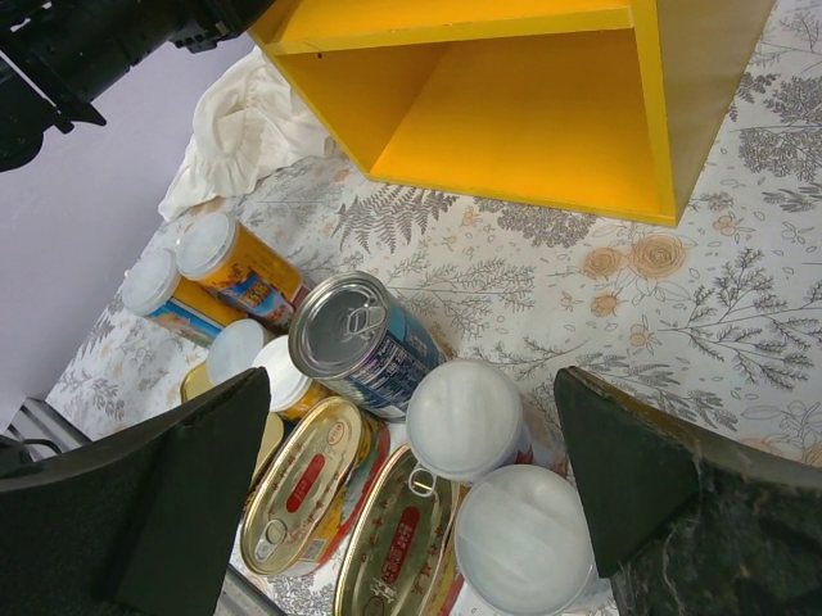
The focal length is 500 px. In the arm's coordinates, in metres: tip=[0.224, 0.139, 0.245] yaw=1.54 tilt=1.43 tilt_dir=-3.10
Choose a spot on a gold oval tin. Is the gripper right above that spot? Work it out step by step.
Gold oval tin: pixel (398, 571)
Spot straight below the gripper: (533, 466)
Gap right in the image ~ -0.119 m
Gap up in the image ~ -0.039 m
Image right, in the arm's axes = (cos(yaw), sin(yaw)) = (cos(1.54), sin(1.54)) = (0.031, 1.000)
Image up, in the arm's axes = (-sin(yaw), cos(yaw)) = (-1.000, 0.031)
Move = gap right * image right + gap up * image up = -0.119 * (0.031, 1.000) + (-0.039) * (-1.000, 0.031) = (0.035, -0.120) m
Target = tip + move = (0.224, 0.139) + (0.035, -0.120) = (0.259, 0.019) m
Distance to move = sqrt(0.035**2 + (-0.120)**2) = 0.125 m
Lined up (within 0.02 m)? 0.125 >= 0.02, so no
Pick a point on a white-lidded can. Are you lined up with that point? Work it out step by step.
White-lidded can: pixel (466, 429)
Spot straight below the gripper: (533, 466)
Gap right in the image ~ -0.033 m
Gap up in the image ~ 0.022 m
Image right, in the arm's axes = (cos(yaw), sin(yaw)) = (cos(1.54), sin(1.54)) = (0.031, 1.000)
Image up, in the arm's axes = (-sin(yaw), cos(yaw)) = (-1.000, 0.031)
Move = gap right * image right + gap up * image up = -0.033 * (0.031, 1.000) + 0.022 * (-1.000, 0.031) = (-0.023, -0.032) m
Target = tip + move = (0.224, 0.139) + (-0.023, -0.032) = (0.201, 0.107) m
Distance to move = sqrt((-0.023)**2 + (-0.032)**2) = 0.039 m
Lined up (within 0.02 m)? 0.039 >= 0.02, so no
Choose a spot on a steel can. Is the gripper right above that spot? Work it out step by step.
Steel can: pixel (355, 340)
Spot straight below the gripper: (533, 466)
Gap right in the image ~ -0.116 m
Gap up in the image ~ 0.100 m
Image right, in the arm's axes = (cos(yaw), sin(yaw)) = (cos(1.54), sin(1.54)) = (0.031, 1.000)
Image up, in the arm's axes = (-sin(yaw), cos(yaw)) = (-1.000, 0.031)
Move = gap right * image right + gap up * image up = -0.116 * (0.031, 1.000) + 0.100 * (-1.000, 0.031) = (-0.104, -0.113) m
Target = tip + move = (0.224, 0.139) + (-0.104, -0.113) = (0.120, 0.026) m
Distance to move = sqrt((-0.104)**2 + (-0.113)**2) = 0.154 m
Lined up (within 0.02 m)? 0.154 >= 0.02, so no
